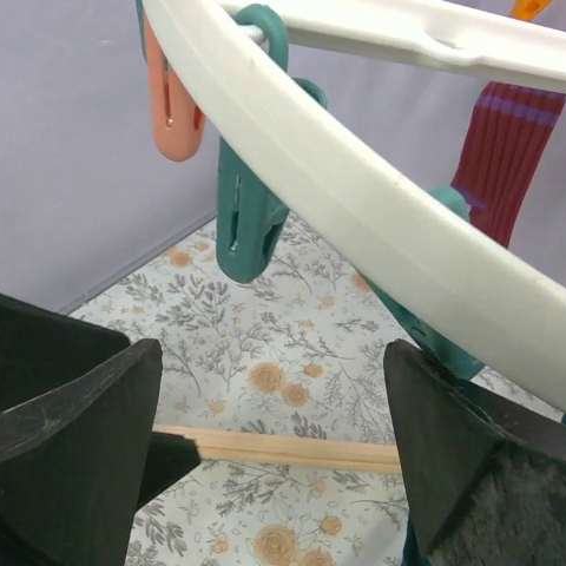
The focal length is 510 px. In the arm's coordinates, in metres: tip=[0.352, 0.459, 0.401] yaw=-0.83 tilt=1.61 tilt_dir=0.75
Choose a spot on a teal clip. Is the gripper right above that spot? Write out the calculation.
Teal clip: pixel (242, 212)
Going straight down, the gripper lands at: (271, 351)
Error right in the image: about -0.007 m
Error up in the image: about 0.003 m
Image right, in the arm's axes = (cos(yaw), sin(yaw)) = (cos(-0.83), sin(-0.83)) = (0.675, -0.738)
Image up, in the arm's axes = (-sin(yaw), cos(yaw)) = (0.738, 0.675)
Move = error right * image right + error up * image up = -0.007 * (0.675, -0.738) + 0.003 * (0.738, 0.675) = (-0.003, 0.007) m
New position = tip + move = (0.352, 0.459) + (-0.003, 0.007) = (0.349, 0.466) m
Distance to move = sqrt((-0.003)^2 + 0.007^2) = 0.008 m
Lined up (within 0.02 m)? 0.008 < 0.02, so yes
